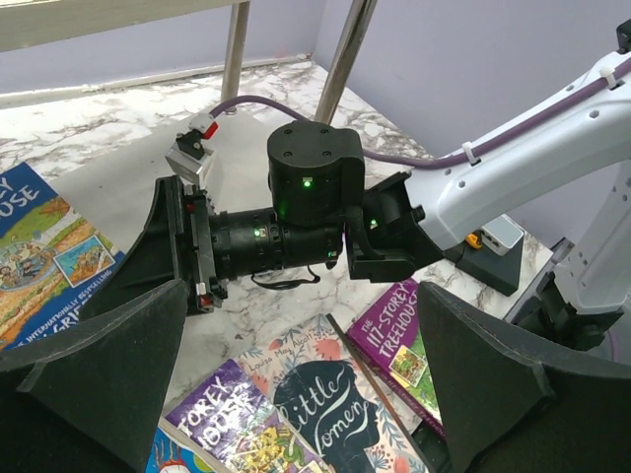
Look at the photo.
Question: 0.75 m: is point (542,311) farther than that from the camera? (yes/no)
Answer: No.

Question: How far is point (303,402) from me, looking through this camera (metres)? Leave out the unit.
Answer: 0.388

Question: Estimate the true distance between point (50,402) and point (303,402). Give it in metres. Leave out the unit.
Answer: 0.343

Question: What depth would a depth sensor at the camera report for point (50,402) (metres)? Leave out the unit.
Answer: 0.073

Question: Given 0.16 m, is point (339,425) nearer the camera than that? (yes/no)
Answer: No.

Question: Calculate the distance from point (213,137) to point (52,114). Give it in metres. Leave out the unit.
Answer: 0.261

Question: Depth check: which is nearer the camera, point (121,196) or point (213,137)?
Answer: point (121,196)

